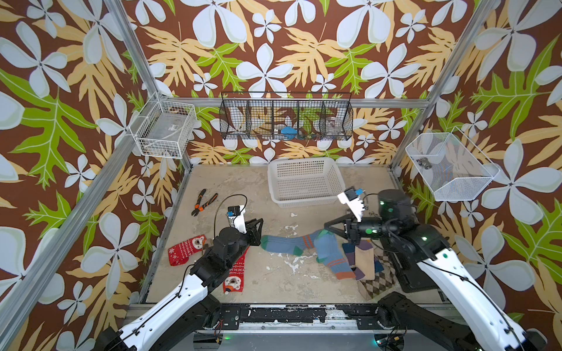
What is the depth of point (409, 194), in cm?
113.6
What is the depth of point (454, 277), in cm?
42.6
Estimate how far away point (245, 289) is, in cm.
82.2
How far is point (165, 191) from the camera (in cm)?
103.3
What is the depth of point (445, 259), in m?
0.45
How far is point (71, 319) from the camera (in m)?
0.56
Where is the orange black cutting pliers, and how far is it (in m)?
(198, 206), 1.043 m
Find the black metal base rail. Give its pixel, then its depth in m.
(238, 317), 0.753 m
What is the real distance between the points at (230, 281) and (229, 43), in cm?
89.3
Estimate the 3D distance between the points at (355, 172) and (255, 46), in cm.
78.7
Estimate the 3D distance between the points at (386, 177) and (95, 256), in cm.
129.3
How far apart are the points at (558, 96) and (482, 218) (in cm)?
37.5
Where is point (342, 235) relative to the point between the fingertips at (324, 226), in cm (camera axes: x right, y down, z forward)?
4.4, 1.9, -3.8
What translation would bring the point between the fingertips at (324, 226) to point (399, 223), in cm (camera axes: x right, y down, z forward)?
14.5, -3.2, -14.1
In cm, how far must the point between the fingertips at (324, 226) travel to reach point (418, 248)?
24.4
